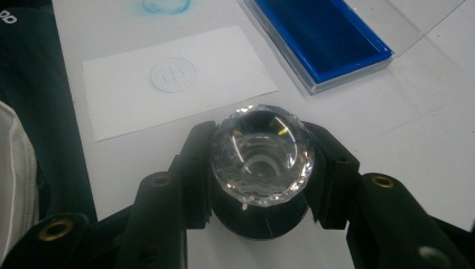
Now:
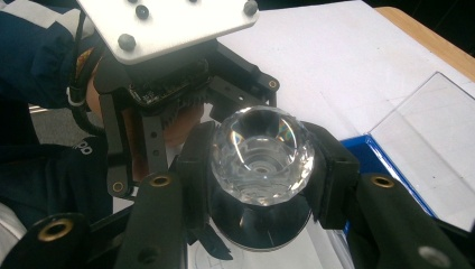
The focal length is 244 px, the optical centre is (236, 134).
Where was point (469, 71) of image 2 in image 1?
out of view
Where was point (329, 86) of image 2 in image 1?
out of view
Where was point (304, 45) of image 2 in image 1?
out of view
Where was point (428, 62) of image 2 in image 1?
out of view
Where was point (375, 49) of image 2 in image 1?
out of view
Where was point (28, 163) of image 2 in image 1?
out of view
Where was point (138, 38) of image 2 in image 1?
out of view
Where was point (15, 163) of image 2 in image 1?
out of view
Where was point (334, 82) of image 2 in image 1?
out of view
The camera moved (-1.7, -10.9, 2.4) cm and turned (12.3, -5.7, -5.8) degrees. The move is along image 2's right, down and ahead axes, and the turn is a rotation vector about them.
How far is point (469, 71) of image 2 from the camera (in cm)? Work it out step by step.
In image 1: out of view, so can't triangulate
Depth ~ 40.1 cm
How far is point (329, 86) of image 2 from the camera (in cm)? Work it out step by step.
In image 1: out of view, so can't triangulate
Depth ~ 33.4 cm
